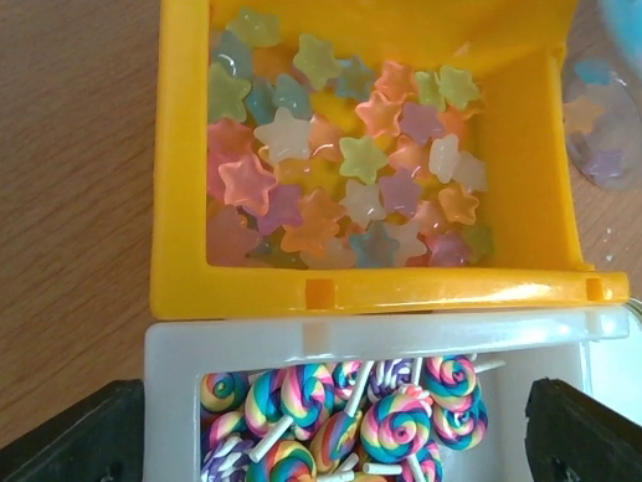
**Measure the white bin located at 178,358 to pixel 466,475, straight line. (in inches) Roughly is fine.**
Estimated: 6 inches.

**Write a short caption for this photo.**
Colorful stars and swirled lollipop shapes in bins

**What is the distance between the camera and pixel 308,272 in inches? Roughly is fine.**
The camera is 4 inches from pixel 308,272.

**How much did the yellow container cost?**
I can't tell its price from the photo.

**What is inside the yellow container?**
Small colorful star-shaped pieces

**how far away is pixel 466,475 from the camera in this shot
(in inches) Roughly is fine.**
It's roughly 8 inches from the lens.

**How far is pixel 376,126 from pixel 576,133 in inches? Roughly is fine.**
Roughly 5 inches in a straight line.

